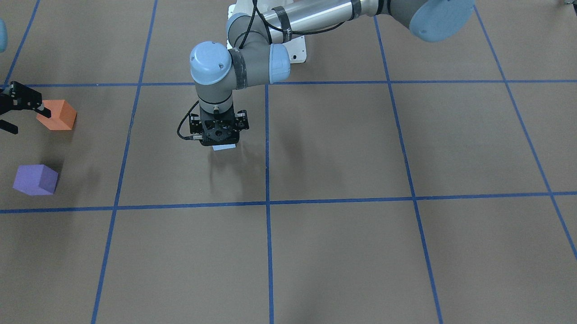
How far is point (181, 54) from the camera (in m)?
1.027
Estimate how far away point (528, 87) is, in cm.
104.7
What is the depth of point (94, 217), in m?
0.799
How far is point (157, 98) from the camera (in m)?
0.958
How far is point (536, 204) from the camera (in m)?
0.874
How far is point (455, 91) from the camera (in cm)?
101.8
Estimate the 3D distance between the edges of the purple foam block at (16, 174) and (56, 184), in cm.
8.4
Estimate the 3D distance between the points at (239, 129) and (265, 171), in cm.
13.9
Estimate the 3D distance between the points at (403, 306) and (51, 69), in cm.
122.3
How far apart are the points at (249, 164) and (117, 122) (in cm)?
41.5
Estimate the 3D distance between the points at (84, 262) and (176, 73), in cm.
59.9
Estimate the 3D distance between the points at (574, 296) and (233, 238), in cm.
86.0
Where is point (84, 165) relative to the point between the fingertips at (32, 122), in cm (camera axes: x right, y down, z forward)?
4.2, 10.1, 12.0
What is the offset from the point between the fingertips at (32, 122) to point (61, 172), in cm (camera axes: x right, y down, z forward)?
-1.4, 11.9, 11.4
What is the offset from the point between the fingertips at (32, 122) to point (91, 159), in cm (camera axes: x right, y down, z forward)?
5.3, 8.4, 13.5
